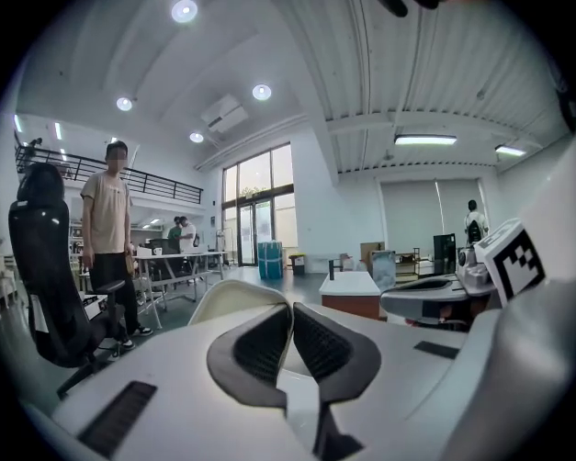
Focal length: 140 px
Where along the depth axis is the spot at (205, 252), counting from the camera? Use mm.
Relative to the camera, the spot at (205, 252) sits at a depth of 1718 mm.
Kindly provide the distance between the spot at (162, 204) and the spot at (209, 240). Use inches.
From the spot at (162, 204) to the spot at (209, 240) it is 97.1 in.
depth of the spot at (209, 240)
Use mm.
Seen from the camera, the spot at (209, 240) lies at a depth of 5484 mm.
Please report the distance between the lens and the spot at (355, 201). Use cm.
The spot at (355, 201) sits 338.0 cm from the camera.
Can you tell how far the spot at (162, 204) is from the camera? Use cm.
In this image, the depth of the spot at (162, 204) is roughly 434.6 cm.
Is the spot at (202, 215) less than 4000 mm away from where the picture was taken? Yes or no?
no
